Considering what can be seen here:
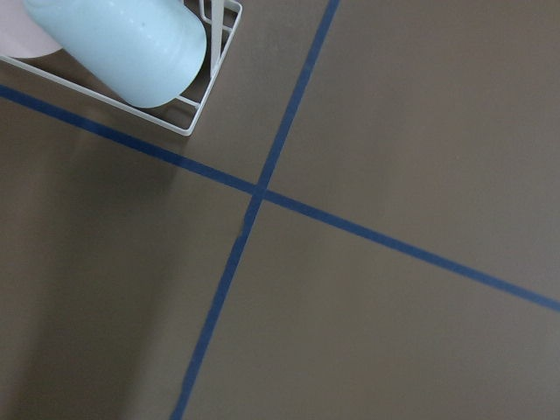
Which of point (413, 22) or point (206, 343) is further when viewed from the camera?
point (413, 22)

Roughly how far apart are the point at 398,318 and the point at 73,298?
28.7cm

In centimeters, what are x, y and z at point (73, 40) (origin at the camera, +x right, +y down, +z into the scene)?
(-11.3, -9.1, 21.9)

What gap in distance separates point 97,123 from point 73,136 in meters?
0.02

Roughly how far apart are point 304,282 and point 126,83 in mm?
220

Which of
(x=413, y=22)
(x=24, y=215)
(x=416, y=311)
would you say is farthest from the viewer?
(x=413, y=22)

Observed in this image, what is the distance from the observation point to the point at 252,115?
373 mm

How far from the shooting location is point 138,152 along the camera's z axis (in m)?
0.35

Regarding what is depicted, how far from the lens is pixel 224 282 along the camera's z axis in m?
0.36

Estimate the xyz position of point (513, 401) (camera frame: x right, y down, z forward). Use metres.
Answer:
(0.227, 0.189, 0.394)

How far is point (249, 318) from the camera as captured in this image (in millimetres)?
357

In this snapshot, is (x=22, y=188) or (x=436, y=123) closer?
(x=22, y=188)

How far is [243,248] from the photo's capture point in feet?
1.19

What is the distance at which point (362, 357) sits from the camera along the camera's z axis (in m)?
0.37

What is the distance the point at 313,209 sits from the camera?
376mm

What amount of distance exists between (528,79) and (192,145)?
1.178 ft

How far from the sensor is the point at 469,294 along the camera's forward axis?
39.6 cm

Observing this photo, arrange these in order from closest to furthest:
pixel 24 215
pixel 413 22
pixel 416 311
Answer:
pixel 24 215
pixel 416 311
pixel 413 22

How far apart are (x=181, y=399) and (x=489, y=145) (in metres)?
0.38

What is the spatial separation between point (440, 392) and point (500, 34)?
0.37m

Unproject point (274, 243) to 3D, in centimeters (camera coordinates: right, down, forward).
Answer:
(-0.6, 3.2, 36.7)

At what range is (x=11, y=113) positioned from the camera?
1.105 feet

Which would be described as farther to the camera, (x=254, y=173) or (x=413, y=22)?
(x=413, y=22)
